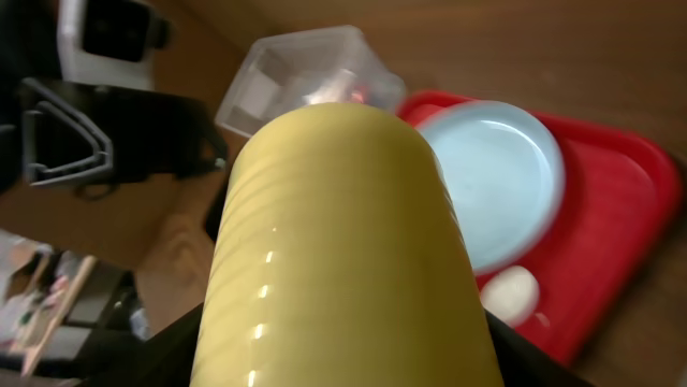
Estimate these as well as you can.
How far is it from the cup seen at [345, 247] over to the spot at pixel [633, 137]?
[a] 3.5in
[b] 12.2in
[c] 8.0in
[d] 5.3in
b
How far is it from the spot at pixel [324, 154] over to the spot at pixel [502, 278]?
[a] 10.6in
[b] 20.7in
a
How far is it from the spot at pixel [540, 148] over to the spot at pixel [668, 247]?
[a] 10.9in
[b] 7.1in
[c] 4.6in
[d] 3.0in
c
How far is it from the spot at pixel [322, 20] over to the spot at pixel [26, 73]?
[a] 44.1in
[b] 23.6in
b
I'd like the distance from the camera to the cup seen at [345, 247].
[a] 2.6in
[b] 12.3in
[c] 5.7in
[d] 1.2in
a
How much farther off is the spot at pixel [322, 20] than the spot at pixel [502, 278]?
[a] 11.8in
[b] 17.8in
b
Say whether the spot at pixel [26, 73] sits closer to the lens than the spot at pixel [540, 148] does.
[a] No
[b] Yes
b
